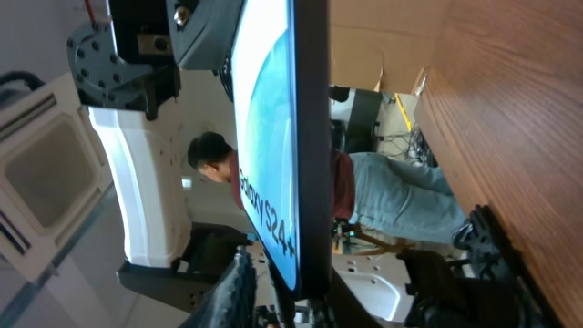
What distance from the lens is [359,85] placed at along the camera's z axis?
78.3 centimetres

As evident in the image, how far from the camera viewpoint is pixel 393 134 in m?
3.071

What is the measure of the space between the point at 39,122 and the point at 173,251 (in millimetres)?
2172

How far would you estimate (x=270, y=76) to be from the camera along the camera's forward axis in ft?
0.224

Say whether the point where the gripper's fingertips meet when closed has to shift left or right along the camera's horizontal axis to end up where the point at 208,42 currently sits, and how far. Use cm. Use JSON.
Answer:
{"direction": "left", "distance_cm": 3.1}

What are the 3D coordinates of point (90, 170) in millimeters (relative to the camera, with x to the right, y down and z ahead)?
(-1672, 71, 2474)

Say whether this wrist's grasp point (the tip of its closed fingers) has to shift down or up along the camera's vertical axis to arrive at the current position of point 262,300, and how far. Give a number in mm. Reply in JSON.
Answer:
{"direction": "down", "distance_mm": 120}

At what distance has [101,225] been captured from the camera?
10.640 ft

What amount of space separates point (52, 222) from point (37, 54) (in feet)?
4.319

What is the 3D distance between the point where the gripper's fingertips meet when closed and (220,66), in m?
0.085

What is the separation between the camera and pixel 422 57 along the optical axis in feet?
2.353

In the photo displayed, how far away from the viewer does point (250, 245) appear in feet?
1.228

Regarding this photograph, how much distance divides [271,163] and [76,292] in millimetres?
3803

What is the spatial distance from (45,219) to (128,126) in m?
2.428

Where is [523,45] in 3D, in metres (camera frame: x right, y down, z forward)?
(0.339, -0.170, 0.424)

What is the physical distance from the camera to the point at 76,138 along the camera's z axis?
2.244 metres

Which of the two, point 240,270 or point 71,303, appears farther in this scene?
point 71,303

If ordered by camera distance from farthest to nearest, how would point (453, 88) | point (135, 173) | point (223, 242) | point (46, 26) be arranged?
1. point (46, 26)
2. point (453, 88)
3. point (223, 242)
4. point (135, 173)

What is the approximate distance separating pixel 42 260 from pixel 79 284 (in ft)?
3.764

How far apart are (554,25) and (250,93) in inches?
18.79

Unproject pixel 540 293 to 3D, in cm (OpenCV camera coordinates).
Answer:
(29.9, 15.6, 34.8)

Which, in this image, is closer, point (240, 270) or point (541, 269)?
point (240, 270)

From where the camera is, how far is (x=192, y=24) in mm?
116

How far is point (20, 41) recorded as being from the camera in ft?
7.052

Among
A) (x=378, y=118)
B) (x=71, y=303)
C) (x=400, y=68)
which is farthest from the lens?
(x=378, y=118)

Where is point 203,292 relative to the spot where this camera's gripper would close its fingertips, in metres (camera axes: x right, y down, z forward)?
(-0.094, 0.109, 0.231)
